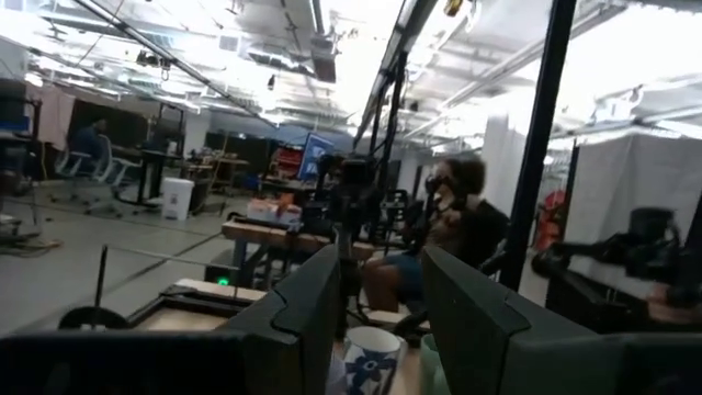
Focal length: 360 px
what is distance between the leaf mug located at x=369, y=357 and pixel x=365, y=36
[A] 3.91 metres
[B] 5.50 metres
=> A
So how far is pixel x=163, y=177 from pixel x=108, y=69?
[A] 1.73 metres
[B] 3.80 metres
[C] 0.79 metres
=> A
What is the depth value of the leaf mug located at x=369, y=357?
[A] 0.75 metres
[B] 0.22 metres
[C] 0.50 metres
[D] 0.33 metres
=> C
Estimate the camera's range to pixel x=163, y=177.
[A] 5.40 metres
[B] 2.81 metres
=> A
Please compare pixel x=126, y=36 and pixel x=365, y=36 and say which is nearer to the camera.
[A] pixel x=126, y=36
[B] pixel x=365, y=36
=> B
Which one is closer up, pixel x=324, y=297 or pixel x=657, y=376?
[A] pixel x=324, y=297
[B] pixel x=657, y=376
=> B
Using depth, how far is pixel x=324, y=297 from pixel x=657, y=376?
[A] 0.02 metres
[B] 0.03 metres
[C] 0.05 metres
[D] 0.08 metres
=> C
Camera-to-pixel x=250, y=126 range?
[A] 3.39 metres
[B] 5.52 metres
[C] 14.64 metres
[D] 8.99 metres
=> B
